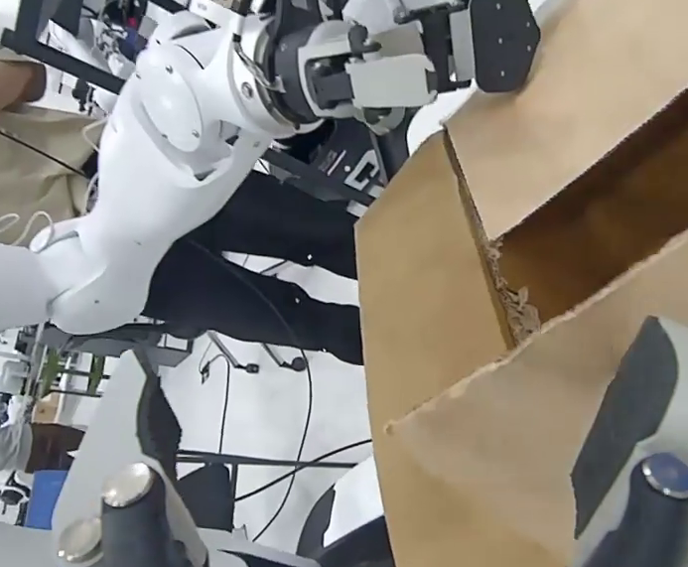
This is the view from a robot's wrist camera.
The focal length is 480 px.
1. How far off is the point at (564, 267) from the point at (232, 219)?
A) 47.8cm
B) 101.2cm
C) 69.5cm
C)
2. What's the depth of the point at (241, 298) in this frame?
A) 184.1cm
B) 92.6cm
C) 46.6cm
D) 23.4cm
B)
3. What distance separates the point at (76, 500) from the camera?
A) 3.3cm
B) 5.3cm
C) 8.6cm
C)
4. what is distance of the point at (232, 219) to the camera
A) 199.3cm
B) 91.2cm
B)
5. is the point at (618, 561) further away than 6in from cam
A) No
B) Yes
A)
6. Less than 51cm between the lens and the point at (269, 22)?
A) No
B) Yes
B)
